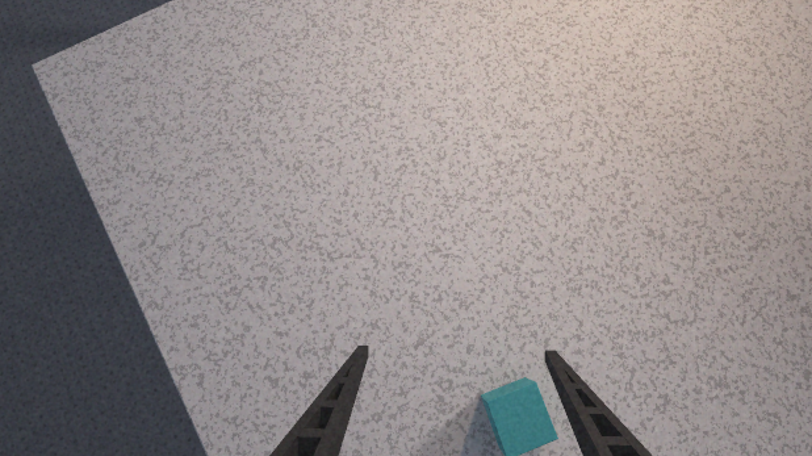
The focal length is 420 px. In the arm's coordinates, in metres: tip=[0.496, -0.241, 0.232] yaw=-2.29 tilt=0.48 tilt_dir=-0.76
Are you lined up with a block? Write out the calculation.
Block: at (519, 417)
Going straight down, the gripper lands at: (441, 344)
Error right in the image ≈ 0.059 m
Error up in the image ≈ -0.051 m
Image right, in the arm's axes = (cos(yaw), sin(yaw)) = (cos(-2.29), sin(-2.29)) = (-0.659, -0.752)
Image up, in the arm's axes = (-sin(yaw), cos(yaw)) = (0.752, -0.659)
Move = error right * image right + error up * image up = 0.059 * (-0.659, -0.752) + (-0.051) * (0.752, -0.659) = (-0.077, -0.011) m
Goal = tip + move = (0.496, -0.241) + (-0.077, -0.011) = (0.419, -0.252) m
Length of the move = sqrt((-0.077)^2 + (-0.011)^2) = 0.078 m
Lined up (within 0.02 m)? 0.078 >= 0.02, so no
